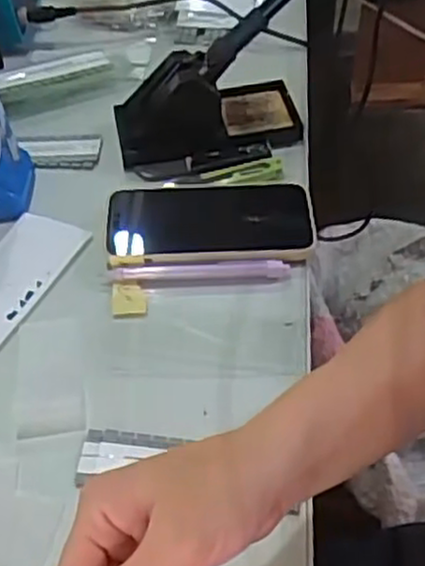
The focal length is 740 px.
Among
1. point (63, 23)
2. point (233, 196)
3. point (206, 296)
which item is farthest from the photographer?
point (63, 23)

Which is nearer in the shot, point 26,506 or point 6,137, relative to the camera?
point 26,506

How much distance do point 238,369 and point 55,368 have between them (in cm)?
12.6

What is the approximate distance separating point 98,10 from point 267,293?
1.401ft

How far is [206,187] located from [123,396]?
209mm

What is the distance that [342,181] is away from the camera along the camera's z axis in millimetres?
1546

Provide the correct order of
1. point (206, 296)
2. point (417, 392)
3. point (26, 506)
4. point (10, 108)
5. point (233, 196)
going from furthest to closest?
point (10, 108) → point (233, 196) → point (206, 296) → point (26, 506) → point (417, 392)

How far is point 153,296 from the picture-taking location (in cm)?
55.6

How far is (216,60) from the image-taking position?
64.2 cm

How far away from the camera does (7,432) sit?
477 mm

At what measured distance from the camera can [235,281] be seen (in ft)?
1.851

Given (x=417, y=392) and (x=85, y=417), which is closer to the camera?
(x=417, y=392)

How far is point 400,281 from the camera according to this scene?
104.3 cm

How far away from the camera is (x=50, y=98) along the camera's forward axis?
715mm

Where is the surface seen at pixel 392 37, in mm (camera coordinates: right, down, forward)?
(288, -393, 1244)

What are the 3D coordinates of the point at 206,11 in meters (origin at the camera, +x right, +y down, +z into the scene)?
(-0.007, -0.287, 0.811)

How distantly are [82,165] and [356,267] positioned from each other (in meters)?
0.558

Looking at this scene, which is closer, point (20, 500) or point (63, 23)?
point (20, 500)

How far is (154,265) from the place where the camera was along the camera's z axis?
56.5 centimetres

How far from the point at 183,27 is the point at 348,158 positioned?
756 millimetres

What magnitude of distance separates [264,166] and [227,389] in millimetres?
231

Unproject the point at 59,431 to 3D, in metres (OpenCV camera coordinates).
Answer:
(-0.100, 0.098, 0.477)

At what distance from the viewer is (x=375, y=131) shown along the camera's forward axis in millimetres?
1442
